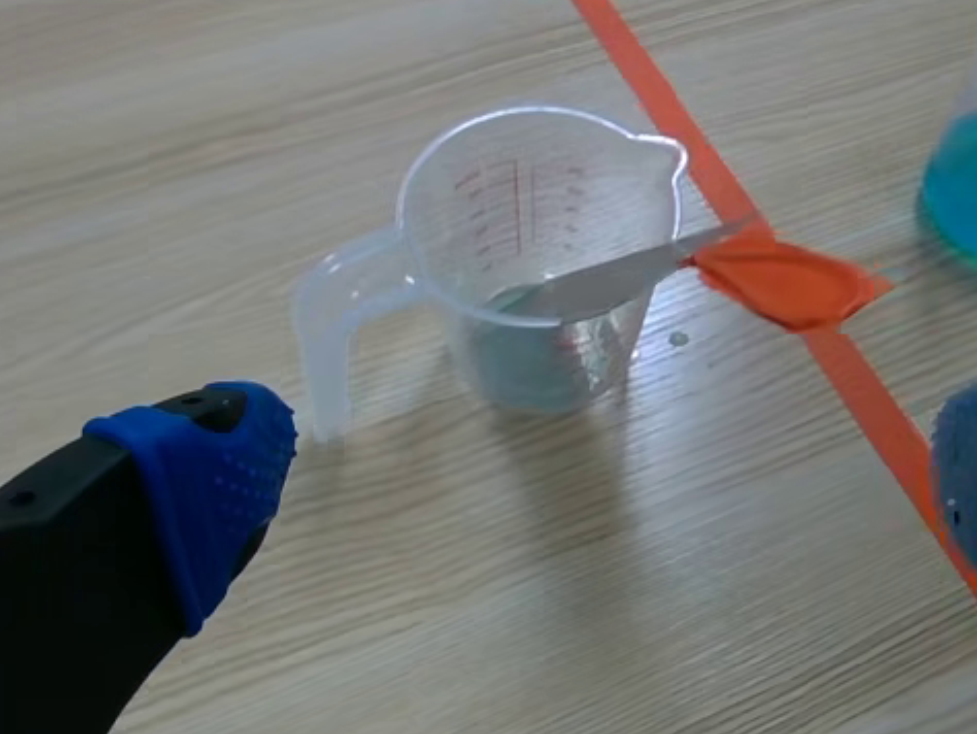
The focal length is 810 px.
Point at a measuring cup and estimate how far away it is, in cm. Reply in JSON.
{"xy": [532, 192], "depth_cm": 31.1}
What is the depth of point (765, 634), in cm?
28.6
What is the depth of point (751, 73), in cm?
42.4
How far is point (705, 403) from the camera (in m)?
0.329
